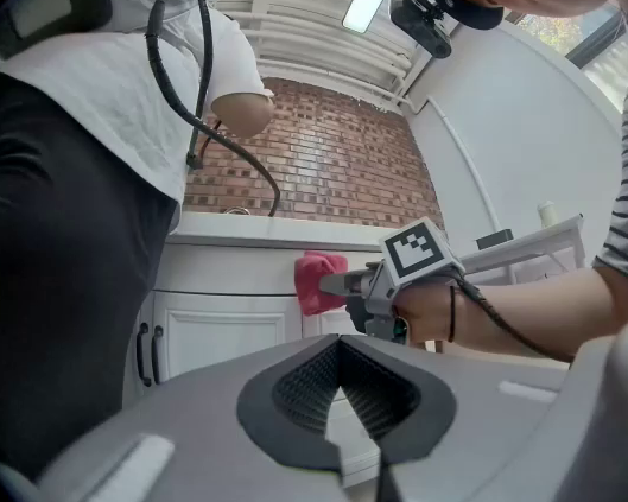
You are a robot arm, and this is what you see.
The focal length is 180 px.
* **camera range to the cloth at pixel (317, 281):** 28 centimetres
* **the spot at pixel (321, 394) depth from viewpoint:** 8 centimetres
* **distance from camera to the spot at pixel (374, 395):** 7 centimetres
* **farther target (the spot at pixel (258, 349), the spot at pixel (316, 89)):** the spot at pixel (316, 89)
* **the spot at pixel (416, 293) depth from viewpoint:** 18 centimetres
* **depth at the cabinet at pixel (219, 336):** 30 centimetres
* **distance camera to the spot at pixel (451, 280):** 17 centimetres
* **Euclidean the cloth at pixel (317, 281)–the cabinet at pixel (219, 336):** 21 centimetres
